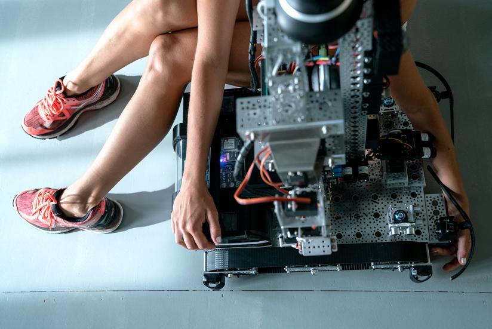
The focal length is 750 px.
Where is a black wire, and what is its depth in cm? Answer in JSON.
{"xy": [463, 214], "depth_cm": 160.3}
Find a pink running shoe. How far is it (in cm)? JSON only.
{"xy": [55, 218], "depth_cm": 181.5}
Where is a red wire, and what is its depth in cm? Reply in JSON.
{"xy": [263, 197], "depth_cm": 140.3}
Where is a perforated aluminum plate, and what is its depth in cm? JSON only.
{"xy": [291, 114], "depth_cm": 125.4}
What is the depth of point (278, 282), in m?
1.763
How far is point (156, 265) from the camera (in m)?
1.825
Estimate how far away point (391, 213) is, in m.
1.621
